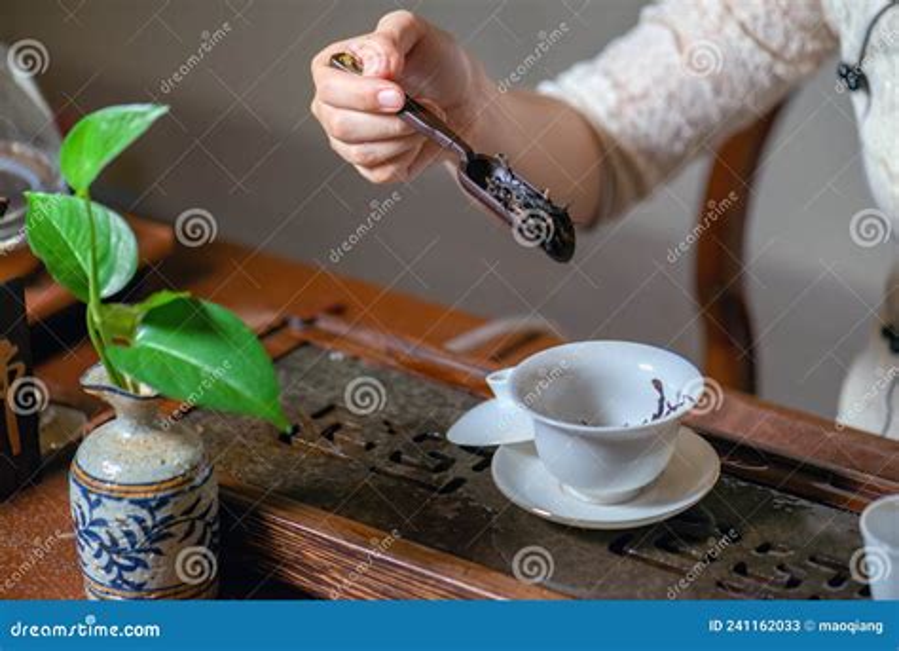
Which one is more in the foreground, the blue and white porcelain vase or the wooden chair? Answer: The blue and white porcelain vase.
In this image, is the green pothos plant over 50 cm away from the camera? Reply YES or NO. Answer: YES.
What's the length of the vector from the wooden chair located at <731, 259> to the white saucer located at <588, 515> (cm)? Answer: 56.8 cm.
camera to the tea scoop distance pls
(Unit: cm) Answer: 104.0 cm.
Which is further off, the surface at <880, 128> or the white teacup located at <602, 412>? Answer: The surface at <880, 128>.
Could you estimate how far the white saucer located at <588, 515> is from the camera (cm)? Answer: 99.4 cm.
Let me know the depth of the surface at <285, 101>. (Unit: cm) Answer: 191.1 cm.
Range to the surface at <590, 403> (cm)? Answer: 103.5 cm.
